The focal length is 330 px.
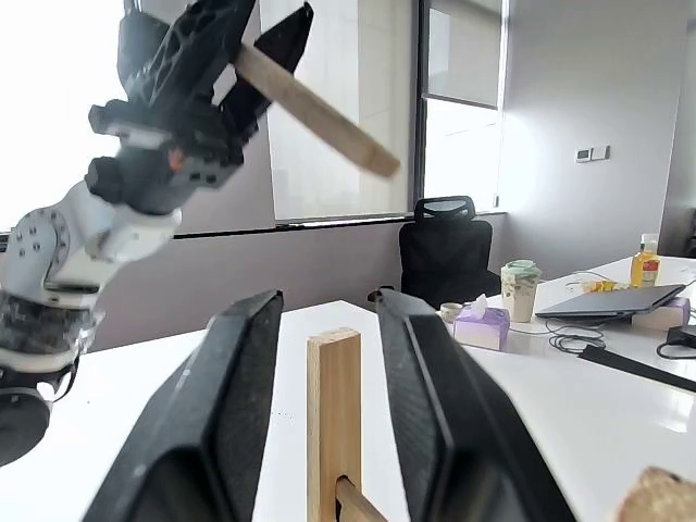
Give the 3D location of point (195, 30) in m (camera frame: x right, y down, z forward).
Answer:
(-0.077, -0.130, 0.172)

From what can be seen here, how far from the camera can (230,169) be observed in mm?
224

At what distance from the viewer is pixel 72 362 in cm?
28.8

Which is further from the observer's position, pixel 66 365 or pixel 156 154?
pixel 66 365

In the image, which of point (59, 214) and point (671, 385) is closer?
point (59, 214)

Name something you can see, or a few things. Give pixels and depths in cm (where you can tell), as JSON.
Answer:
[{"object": "office chair", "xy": [440, 256]}, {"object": "laptop", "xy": [609, 303]}, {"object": "bottle", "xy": [644, 262], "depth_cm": 96.5}]

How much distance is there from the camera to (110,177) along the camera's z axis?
214 mm

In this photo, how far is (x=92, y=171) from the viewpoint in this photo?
207 millimetres

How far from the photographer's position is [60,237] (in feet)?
0.813

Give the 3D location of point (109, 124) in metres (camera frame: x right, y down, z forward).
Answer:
(-0.117, -0.079, 0.166)

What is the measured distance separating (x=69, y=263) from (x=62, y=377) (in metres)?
0.109

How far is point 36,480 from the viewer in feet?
1.261

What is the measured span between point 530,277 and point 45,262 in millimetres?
838

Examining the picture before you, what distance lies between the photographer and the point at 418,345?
0.216 ft

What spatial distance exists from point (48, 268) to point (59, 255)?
0.014 metres

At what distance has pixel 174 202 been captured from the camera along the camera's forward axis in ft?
0.784

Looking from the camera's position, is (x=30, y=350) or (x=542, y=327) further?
(x=542, y=327)

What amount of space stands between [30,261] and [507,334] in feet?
2.414
